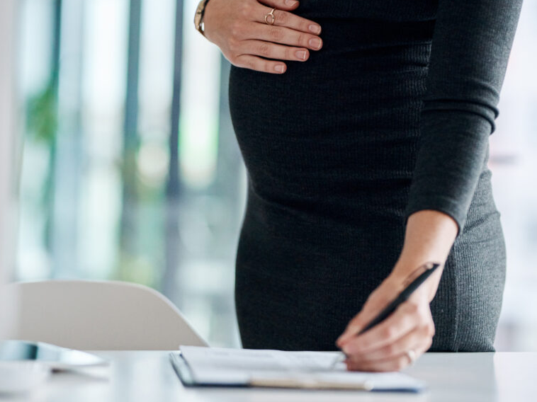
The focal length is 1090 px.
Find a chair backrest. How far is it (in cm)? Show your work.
Location: (100, 316)
Edge pixels: (19, 308), (203, 340)
Size in the image = √((203 - 19)² + (340 - 308)²) = 187 px
Real size ≈ 29.7 cm
Depth = focal length × real size / size in the image = 1090 × 29.7 / 187 = 173.1 cm
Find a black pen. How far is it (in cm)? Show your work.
Location: (399, 299)
Edge pixels: (330, 367), (435, 262)
Size in the image = √((435 - 330)² + (367 - 262)²) = 148 px
Real size ≈ 15.9 cm
Depth = focal length × real size / size in the image = 1090 × 15.9 / 148 = 117.1 cm
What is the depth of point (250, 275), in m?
1.653
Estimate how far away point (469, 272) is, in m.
1.468
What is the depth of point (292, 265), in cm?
157.0
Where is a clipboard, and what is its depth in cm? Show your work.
Location: (285, 380)
Edge pixels: (176, 371), (424, 388)
Size in the image = √((424 - 176)² + (388 - 371)²) = 249 px
Real size ≈ 26.3 cm
Depth = focal length × real size / size in the image = 1090 × 26.3 / 249 = 115.1 cm
